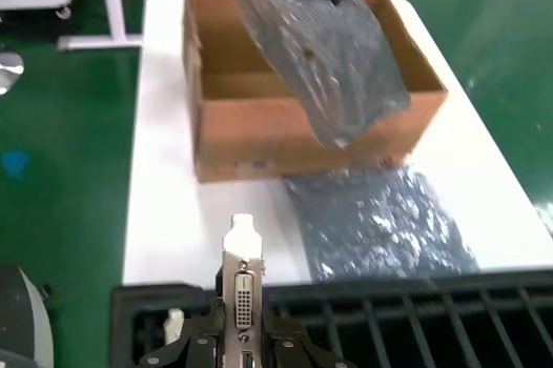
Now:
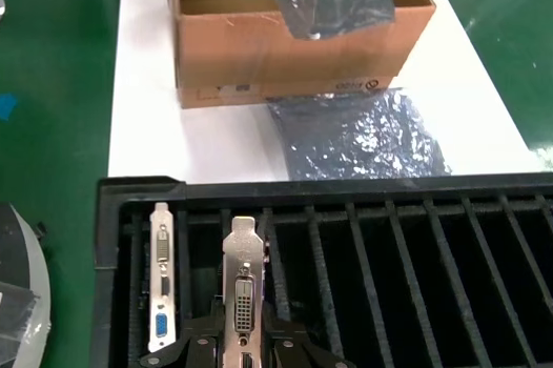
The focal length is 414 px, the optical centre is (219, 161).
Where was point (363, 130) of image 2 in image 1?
[379, 208]
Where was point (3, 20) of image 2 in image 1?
[21, 79]
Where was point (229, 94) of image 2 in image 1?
[246, 170]
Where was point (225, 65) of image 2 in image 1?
[243, 145]
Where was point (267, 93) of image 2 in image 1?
[283, 169]
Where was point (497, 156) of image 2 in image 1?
[515, 234]
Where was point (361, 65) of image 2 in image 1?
[375, 144]
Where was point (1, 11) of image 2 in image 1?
[19, 70]
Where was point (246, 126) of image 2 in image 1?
[262, 202]
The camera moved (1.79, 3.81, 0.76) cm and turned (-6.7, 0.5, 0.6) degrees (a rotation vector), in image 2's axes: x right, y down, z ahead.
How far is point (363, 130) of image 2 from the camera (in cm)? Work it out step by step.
Same point in image 1: (379, 208)
Lens distortion: small
Corrected for the turn = (379, 208) rotated by (6.7, -0.5, -0.6) degrees = (374, 158)
Disparity in y = 158 − 130 = 28 px
Pixels from centre = 158 − 161 = -3 px
Depth = (focal length × move down − pixels from centre × move ahead) / disparity = (414 × 3.81 − (-3) × 0.76) / 28 = (1577.34 − (-2.28)) / 28 = 1579.62 / 28 = 56.4 cm
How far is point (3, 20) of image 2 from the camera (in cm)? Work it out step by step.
Same point in image 1: (21, 79)
Lens distortion: small
Corrected for the turn = (21, 79) rotated by (6.7, -0.5, -0.6) degrees = (9, 29)
Disparity in y = 29 − 20 = 9 px, too small to triangulate
Depth by eye ≈ 159.9 cm
